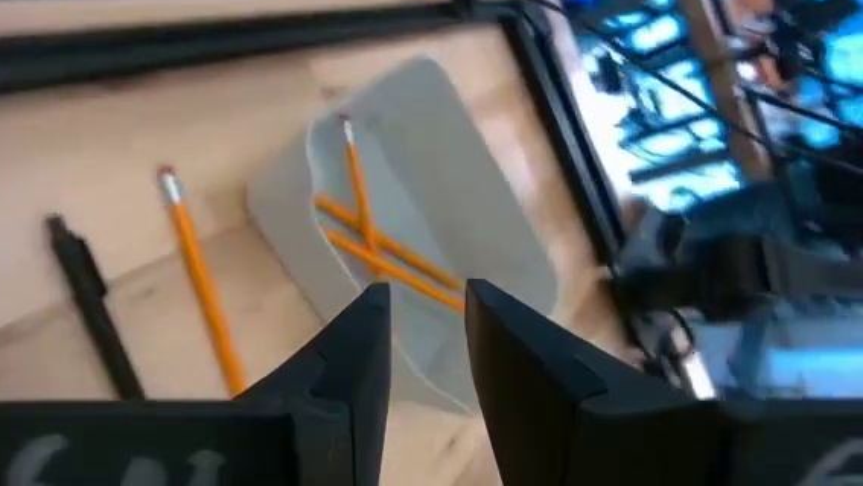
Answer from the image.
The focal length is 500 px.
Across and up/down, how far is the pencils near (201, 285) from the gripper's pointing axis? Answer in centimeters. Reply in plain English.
The alignment correction needed for the pencils near (201, 285) in the gripper frame is 10.4 centimeters to the left and 6.6 centimeters down.
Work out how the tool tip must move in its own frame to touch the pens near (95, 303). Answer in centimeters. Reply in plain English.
In the end effector's own frame, reaching the pens near (95, 303) takes a move of 13.9 centimeters to the left, 5.7 centimeters down and 9.7 centimeters forward.
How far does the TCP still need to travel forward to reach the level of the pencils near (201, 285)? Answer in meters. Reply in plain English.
The along-axis distance from the fingertips to the pencils near (201, 285) works out to 0.132 meters.
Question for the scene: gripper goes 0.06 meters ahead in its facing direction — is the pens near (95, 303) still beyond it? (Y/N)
Y
